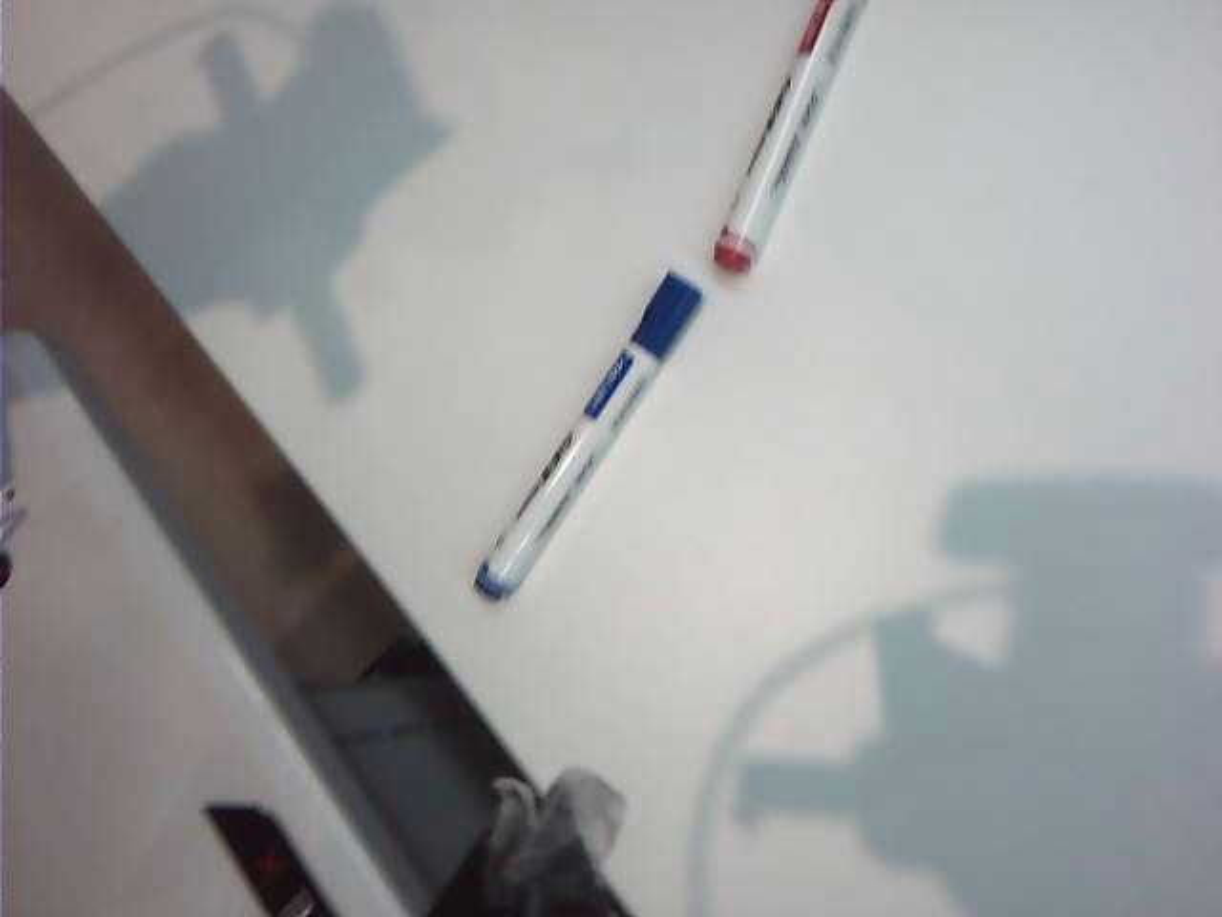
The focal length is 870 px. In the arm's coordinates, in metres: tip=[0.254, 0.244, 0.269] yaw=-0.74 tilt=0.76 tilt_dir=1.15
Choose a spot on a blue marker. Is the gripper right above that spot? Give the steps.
Blue marker: at (583, 440)
Spot straight below the gripper: (786, 660)
Offset right in the image: about -0.076 m
Offset up in the image: about 0.081 m
Image right, in the arm's axes = (cos(yaw), sin(yaw)) = (cos(-0.74), sin(-0.74)) = (0.738, -0.674)
Image up, in the arm's axes = (-sin(yaw), cos(yaw)) = (0.674, 0.738)
Move = offset right * image right + offset up * image up = -0.076 * (0.738, -0.674) + 0.081 * (0.674, 0.738) = (-0.001, 0.111) m
New position = tip + move = (0.254, 0.244) + (-0.001, 0.111) = (0.253, 0.355) m
Length of the move = sqrt((-0.001)^2 + 0.111^2) = 0.111 m
Lined up (within 0.02 m)? 0.111 >= 0.02, so no
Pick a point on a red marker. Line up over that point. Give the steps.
Red marker: at (783, 134)
Spot straight below the gripper: (786, 660)
Offset right in the image: about 0.004 m
Offset up in the image: about 0.194 m
Image right, in the arm's axes = (cos(yaw), sin(yaw)) = (cos(-0.74), sin(-0.74)) = (0.738, -0.674)
Image up, in the arm's axes = (-sin(yaw), cos(yaw)) = (0.674, 0.738)
Move = offset right * image right + offset up * image up = 0.004 * (0.738, -0.674) + 0.194 * (0.674, 0.738) = (0.134, 0.140) m
New position = tip + move = (0.254, 0.244) + (0.134, 0.140) = (0.388, 0.384) m
Length of the move = sqrt(0.134^2 + 0.140^2) = 0.194 m
Lined up to begin with (within 0.02 m)? 0.194 >= 0.02, so no
